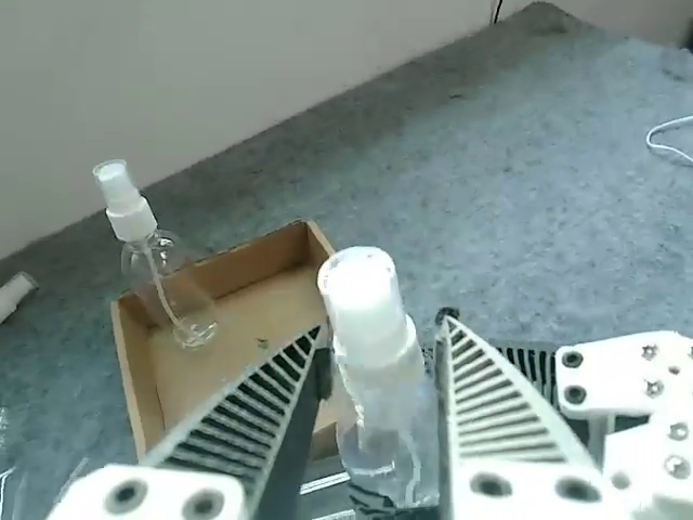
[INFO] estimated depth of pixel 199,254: 42 centimeters.
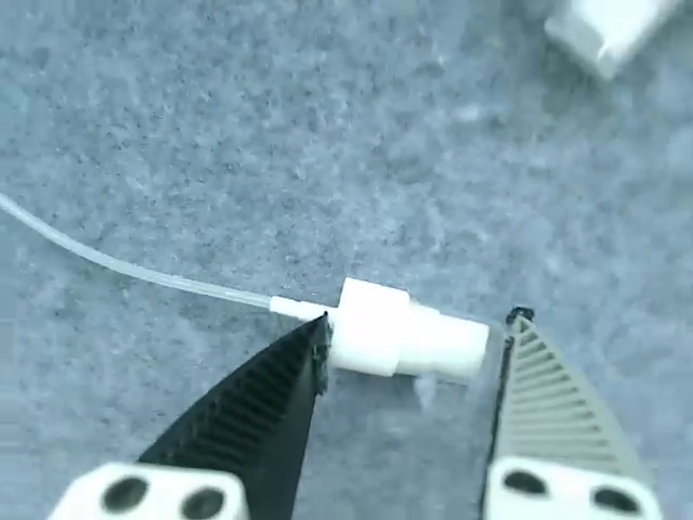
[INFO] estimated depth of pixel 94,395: 16 centimeters.
